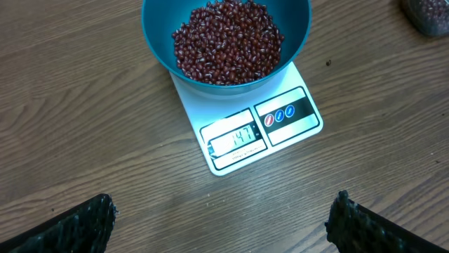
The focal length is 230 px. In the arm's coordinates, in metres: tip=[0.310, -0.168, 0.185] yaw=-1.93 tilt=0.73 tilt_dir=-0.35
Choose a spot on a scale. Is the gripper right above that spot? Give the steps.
Scale: pixel (263, 133)
Spot straight below the gripper: (226, 196)
Error right in the image ≈ 0.046 m
Error up in the image ≈ 0.075 m
Image right, in the arm's axes = (cos(yaw), sin(yaw)) = (cos(-1.93), sin(-1.93)) = (-0.352, -0.936)
Image up, in the arm's axes = (-sin(yaw), cos(yaw)) = (0.936, -0.352)
Move = error right · image right + error up · image up = 0.046 · (-0.352, -0.936) + 0.075 · (0.936, -0.352) = (0.054, -0.069) m
Goal = tip + move = (0.310, -0.168) + (0.054, -0.069) = (0.364, -0.237) m
Length of the move = √(0.054² + (-0.069)²) = 0.088 m
Lined up (within 0.02 m)? 0.088 ≥ 0.02, so no
